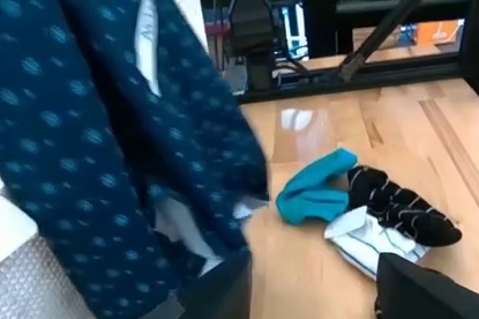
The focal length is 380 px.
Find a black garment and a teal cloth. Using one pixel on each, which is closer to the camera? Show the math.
Black garment: at (401, 209), depth ≈ 40.2 cm
Teal cloth: at (308, 199), depth ≈ 46.6 cm
Comparison: 40.2 < 46.6
Closer to the camera: black garment
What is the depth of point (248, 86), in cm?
74.5
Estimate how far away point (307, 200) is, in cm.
46.5
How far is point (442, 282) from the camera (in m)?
0.082
